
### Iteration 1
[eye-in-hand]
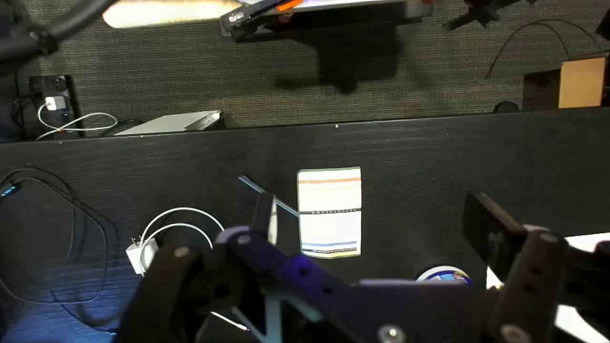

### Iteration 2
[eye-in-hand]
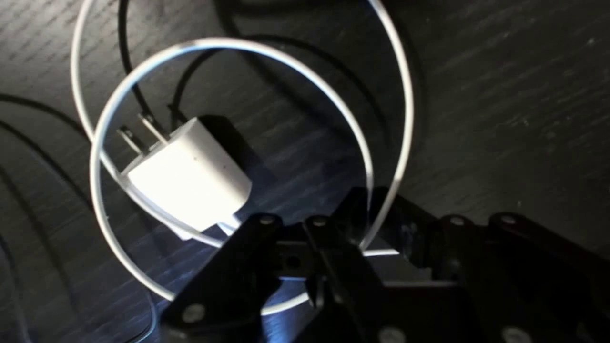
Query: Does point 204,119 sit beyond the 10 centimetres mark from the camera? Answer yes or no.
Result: yes
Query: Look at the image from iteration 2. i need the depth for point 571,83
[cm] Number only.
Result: 17.2
